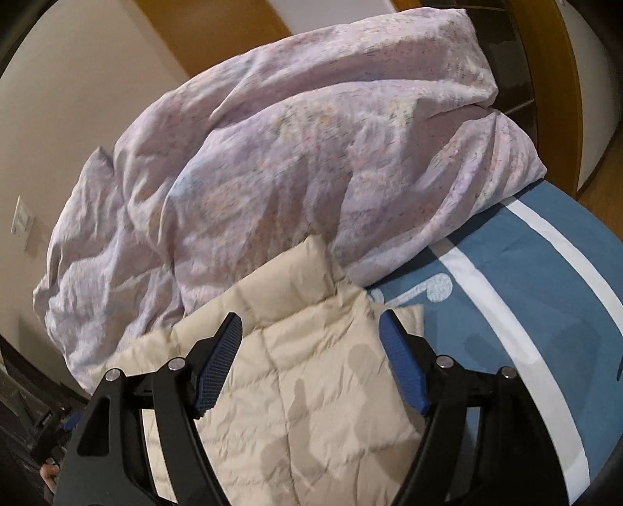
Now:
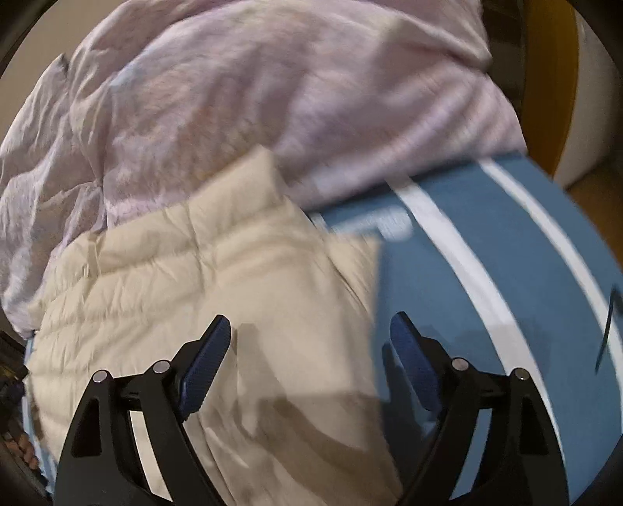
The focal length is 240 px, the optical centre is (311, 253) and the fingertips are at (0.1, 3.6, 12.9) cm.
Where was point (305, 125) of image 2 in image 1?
[354, 219]
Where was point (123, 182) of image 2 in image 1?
[199, 274]
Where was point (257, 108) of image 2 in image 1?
[312, 211]
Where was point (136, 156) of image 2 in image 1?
[210, 254]
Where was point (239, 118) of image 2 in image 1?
[299, 222]
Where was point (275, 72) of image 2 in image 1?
[321, 179]
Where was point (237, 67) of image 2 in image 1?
[288, 179]
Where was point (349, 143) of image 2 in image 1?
[393, 227]
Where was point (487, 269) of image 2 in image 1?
[515, 314]
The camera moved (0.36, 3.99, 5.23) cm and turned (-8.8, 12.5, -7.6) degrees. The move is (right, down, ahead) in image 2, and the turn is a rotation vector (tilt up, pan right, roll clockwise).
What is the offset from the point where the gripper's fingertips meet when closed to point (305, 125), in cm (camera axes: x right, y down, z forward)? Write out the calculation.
In image 1: (354, 219)
Lens distortion: too large to triangulate
Depth by eye ≈ 17.5 cm
Right of the camera ≈ -0.5 cm
Down from the camera ≈ -10.4 cm
From the fingertips = (right, down, depth) − fingertips = (-0.5, -10.4, 17.5) − (0.1, 3.6, 12.9) = (-0.6, -14.0, 4.6) cm
Would closing now pinch that exact spot? no
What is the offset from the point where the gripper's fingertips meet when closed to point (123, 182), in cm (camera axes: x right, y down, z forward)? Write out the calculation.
In image 1: (199, 274)
Lens distortion: too large to triangulate
Depth by eye ≈ 19.4 cm
Right of the camera ≈ -20.4 cm
Down from the camera ≈ -7.7 cm
From the fingertips = (right, down, depth) − fingertips = (-20.4, -7.7, 19.4) − (0.1, 3.6, 12.9) = (-20.5, -11.3, 6.5) cm
Would closing now pinch that exact spot? no
